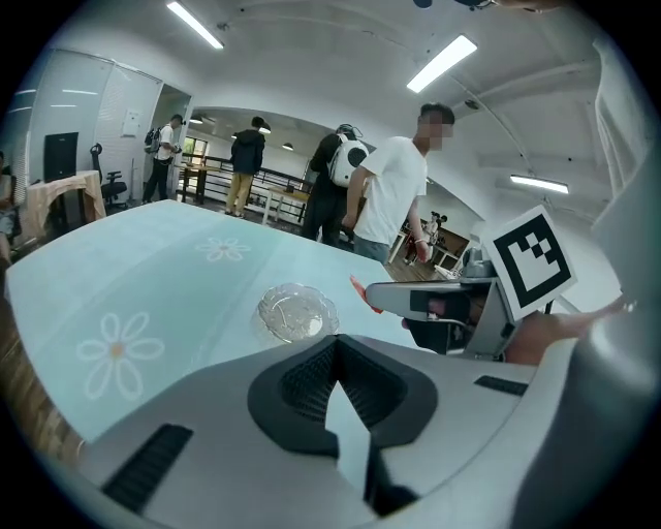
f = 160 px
Q1. Give me the depth of the plate near (x=297, y=312). Tell me briefly.
A1. The plate near (x=297, y=312) has a depth from the camera of 0.30 m.

Q2. Estimate the true distance between the point at (x=435, y=298) and the plate near (x=297, y=312). Tell me briefly.
A2. The distance of the point at (x=435, y=298) from the plate near (x=297, y=312) is about 0.25 m.

Q3. What's the camera's distance to the point at (x=415, y=273)? Tell me briefly.
A3. Measured from the camera, the point at (x=415, y=273) is 3.41 m away.

Q4. Estimate the real-world distance between the point at (x=442, y=152) and the point at (x=259, y=293). Tell me briefly.
A4. The estimated distance from the point at (x=259, y=293) to the point at (x=442, y=152) is 4.28 m.

